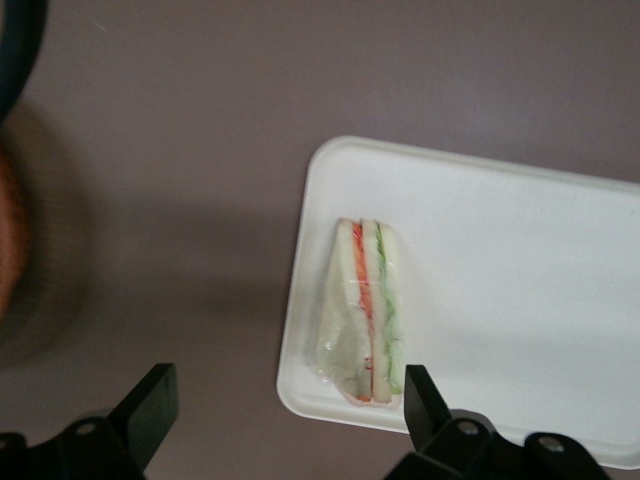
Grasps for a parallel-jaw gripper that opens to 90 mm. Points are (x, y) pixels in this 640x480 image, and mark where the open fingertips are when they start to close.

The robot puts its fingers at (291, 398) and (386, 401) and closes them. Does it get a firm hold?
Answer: No

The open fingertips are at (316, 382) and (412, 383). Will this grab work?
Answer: Yes

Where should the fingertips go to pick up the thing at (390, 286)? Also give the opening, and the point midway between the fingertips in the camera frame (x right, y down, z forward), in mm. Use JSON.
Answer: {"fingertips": [[314, 381], [414, 384]], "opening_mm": 74, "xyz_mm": [31, 102, 287]}

